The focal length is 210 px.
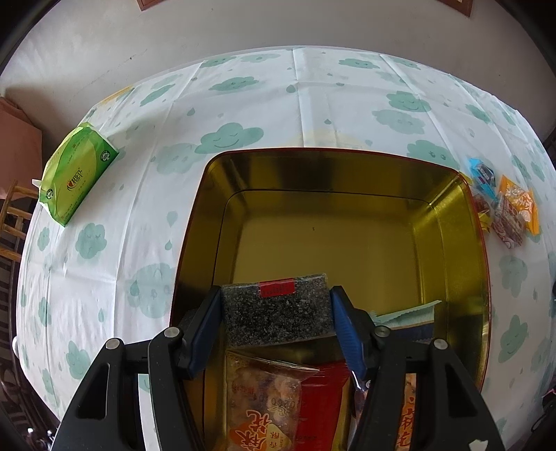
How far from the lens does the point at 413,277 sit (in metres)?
0.130

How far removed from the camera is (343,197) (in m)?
0.155

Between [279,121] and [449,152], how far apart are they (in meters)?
0.191

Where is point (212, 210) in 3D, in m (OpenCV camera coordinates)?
(-0.040, -0.016, 0.129)

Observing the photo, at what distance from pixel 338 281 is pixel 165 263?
131 mm

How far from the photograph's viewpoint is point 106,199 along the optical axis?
190mm

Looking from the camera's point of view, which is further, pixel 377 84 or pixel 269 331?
pixel 377 84

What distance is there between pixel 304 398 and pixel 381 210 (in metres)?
0.141

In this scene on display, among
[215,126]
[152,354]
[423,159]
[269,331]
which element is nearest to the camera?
[152,354]

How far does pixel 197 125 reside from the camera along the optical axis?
0.686 ft

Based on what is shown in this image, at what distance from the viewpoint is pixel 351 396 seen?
0.098 m

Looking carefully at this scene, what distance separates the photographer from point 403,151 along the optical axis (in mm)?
169

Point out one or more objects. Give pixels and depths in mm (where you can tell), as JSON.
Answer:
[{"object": "red packet", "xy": [323, 409], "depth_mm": 93}, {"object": "open gold-lined tin", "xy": [451, 207], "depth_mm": 117}, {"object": "green tissue pack", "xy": [76, 175]}]

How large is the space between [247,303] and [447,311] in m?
0.143

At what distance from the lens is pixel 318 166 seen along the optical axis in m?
0.127

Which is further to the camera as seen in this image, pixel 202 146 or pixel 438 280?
pixel 202 146

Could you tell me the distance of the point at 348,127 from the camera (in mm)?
184

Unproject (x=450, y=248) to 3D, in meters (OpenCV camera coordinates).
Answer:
(0.129, 0.010, 0.120)
